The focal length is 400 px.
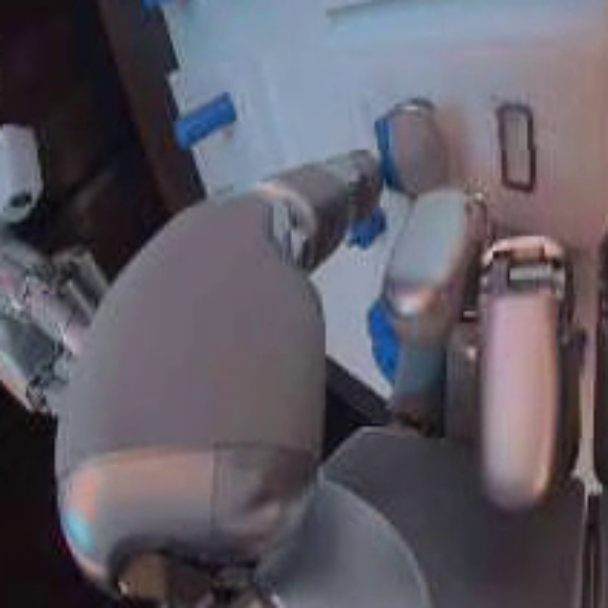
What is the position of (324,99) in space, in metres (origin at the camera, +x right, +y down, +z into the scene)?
(0.008, -0.074, 0.168)

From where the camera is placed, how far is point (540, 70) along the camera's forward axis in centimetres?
8.5

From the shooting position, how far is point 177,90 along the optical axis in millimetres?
307

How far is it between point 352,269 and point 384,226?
0.055 meters

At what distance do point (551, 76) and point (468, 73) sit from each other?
2.7cm

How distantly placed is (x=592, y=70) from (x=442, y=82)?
0.162 ft

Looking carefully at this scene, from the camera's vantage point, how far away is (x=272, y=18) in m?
0.172

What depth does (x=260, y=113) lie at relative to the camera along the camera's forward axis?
219 mm

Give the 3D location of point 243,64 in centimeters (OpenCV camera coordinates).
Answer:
(-3.9, -10.9, 21.1)

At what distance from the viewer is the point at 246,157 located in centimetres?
26.0

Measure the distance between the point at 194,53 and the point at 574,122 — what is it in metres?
0.256

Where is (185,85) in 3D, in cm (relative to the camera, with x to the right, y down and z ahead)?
(-9.9, -13.5, 29.0)

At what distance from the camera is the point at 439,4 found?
10.2 centimetres

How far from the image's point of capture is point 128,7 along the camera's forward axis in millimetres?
347

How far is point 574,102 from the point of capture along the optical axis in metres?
0.082

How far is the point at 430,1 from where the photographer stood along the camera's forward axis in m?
0.104
